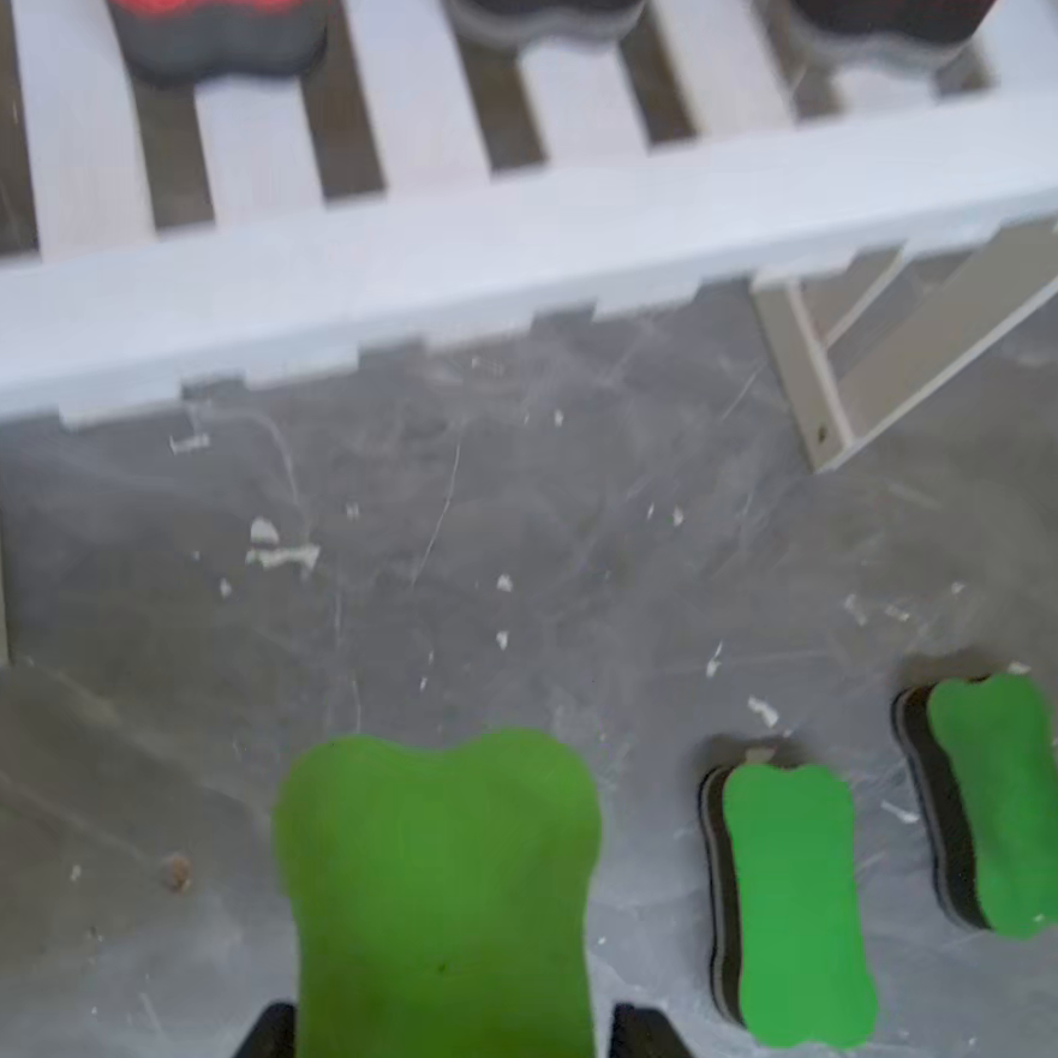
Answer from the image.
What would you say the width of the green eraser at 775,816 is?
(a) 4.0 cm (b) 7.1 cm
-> a
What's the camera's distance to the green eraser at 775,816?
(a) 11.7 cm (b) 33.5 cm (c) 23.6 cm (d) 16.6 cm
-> c
